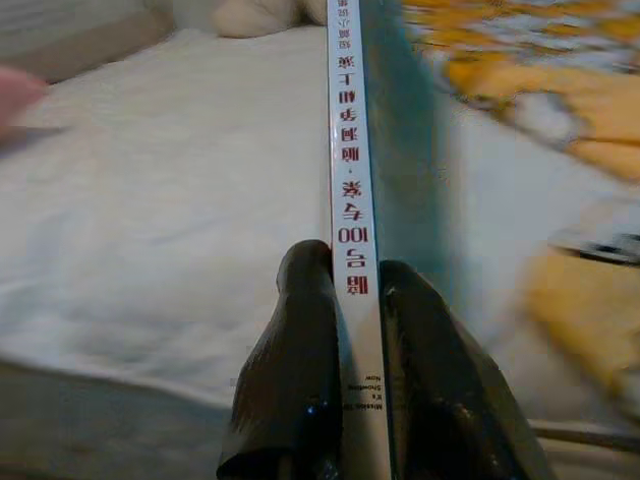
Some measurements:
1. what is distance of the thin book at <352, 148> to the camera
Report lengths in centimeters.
9.5 centimeters
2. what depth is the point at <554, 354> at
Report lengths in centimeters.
25.5 centimeters
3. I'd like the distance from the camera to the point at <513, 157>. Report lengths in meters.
0.403 meters
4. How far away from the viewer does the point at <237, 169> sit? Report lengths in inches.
18.6 inches
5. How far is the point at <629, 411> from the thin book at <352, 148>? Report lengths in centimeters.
24.9 centimeters
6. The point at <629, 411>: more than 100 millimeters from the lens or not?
yes
